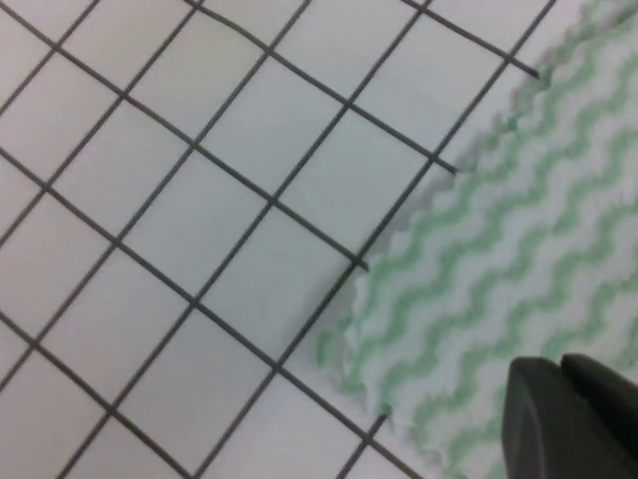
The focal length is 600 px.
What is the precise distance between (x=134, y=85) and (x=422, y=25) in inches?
5.68

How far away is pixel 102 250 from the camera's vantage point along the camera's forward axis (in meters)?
0.278

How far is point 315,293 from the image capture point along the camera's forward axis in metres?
0.253

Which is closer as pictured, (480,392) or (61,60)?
(480,392)

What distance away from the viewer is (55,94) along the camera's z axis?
311mm

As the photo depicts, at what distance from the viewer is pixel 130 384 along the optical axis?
0.844ft

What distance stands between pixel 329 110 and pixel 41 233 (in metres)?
0.148

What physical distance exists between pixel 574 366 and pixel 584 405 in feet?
0.050

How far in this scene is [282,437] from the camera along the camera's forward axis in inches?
9.50

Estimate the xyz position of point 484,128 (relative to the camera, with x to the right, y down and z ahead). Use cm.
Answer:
(7.3, -5.1, 26.0)

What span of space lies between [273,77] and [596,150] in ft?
0.484

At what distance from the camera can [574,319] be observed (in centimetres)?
23.9

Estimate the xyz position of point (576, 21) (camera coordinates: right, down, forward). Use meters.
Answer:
(0.115, -0.100, 0.268)

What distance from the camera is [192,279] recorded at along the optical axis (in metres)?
0.266

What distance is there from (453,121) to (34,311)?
8.12 inches

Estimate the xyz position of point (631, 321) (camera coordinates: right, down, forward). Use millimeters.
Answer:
(122, 29, 233)

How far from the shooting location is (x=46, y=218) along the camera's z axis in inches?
11.40

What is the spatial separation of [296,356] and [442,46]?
0.155 meters

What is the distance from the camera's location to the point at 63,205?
0.290 m
